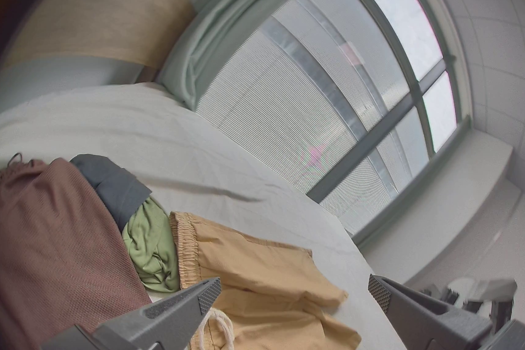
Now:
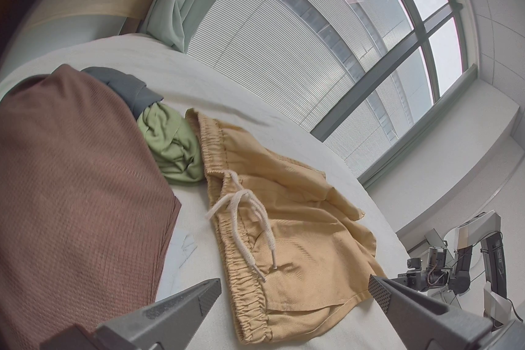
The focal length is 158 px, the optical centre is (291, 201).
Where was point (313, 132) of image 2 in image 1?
[311, 193]
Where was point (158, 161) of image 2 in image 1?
[140, 273]
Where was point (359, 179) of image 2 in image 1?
[354, 238]
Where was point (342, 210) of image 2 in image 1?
[318, 304]
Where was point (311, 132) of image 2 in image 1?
[309, 193]
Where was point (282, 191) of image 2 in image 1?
[252, 298]
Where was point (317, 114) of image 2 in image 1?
[314, 176]
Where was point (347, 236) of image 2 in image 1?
[320, 330]
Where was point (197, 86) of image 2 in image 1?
[193, 161]
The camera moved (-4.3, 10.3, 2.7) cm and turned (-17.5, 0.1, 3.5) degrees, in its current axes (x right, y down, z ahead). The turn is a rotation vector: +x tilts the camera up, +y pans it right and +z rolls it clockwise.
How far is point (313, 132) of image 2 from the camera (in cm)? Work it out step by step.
Same point in image 1: (311, 193)
Lens distortion: small
Corrected for the turn = (311, 193) rotated by (17.5, -0.1, -3.5) degrees = (310, 141)
Shift in y = 141 - 132 = 9 px, too small to triangulate
Depth ≈ 134.9 cm
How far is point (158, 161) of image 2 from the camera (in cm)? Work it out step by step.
Same point in image 1: (140, 273)
Lens distortion: too large to triangulate
Depth ≈ 14.2 cm
